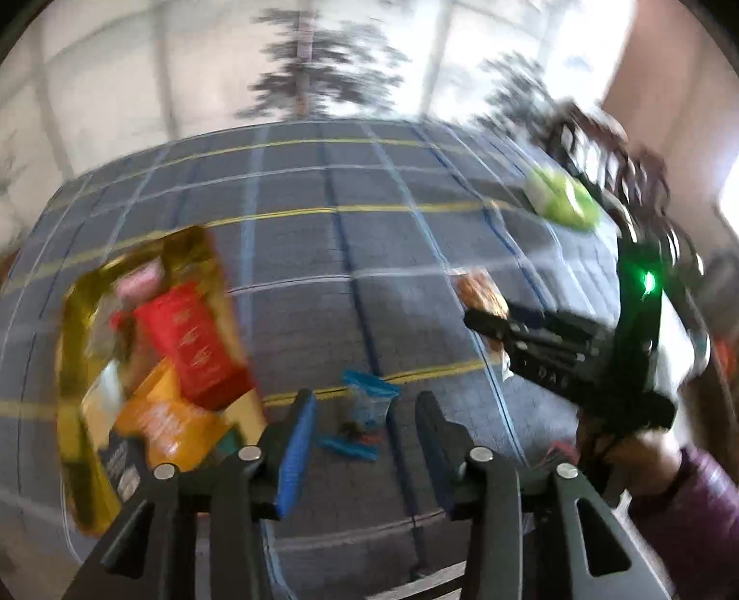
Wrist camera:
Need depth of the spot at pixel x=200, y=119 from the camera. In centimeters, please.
77.9 cm
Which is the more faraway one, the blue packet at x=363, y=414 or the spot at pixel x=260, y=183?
the spot at pixel x=260, y=183
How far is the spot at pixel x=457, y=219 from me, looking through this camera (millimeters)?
367 mm
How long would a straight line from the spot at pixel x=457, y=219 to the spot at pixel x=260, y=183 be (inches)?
10.6 in
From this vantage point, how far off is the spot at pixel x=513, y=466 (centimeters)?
6.7 cm
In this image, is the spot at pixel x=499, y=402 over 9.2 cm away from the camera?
yes
